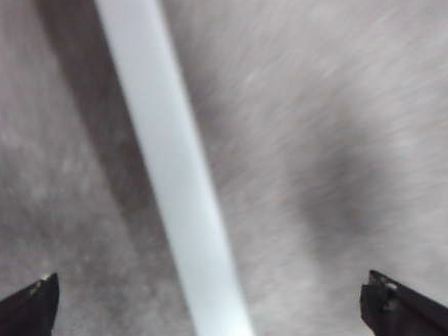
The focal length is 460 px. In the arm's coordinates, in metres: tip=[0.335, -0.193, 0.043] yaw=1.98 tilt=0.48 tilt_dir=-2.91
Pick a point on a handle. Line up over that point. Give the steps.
Handle: at (180, 204)
Going straight down, the gripper lands at: (205, 280)
Error right in the picture: about -0.009 m
Error up in the picture: about 0.027 m
Picture right, in the arm's axes = (cos(yaw), sin(yaw)) = (cos(1.98), sin(1.98)) = (-0.398, 0.917)
Picture up, in the arm's axes = (-sin(yaw), cos(yaw)) = (-0.917, -0.398)
Move = error right * picture right + error up * picture up = -0.009 * (-0.398, 0.917) + 0.027 * (-0.917, -0.398) = (-0.021, -0.019) m
Goal = tip + move = (0.335, -0.193) + (-0.021, -0.019) = (0.314, -0.212) m
Length of the move = sqrt((-0.021)^2 + (-0.019)^2) = 0.028 m
Lined up already (within 0.02 m)? 0.028 >= 0.02, so no
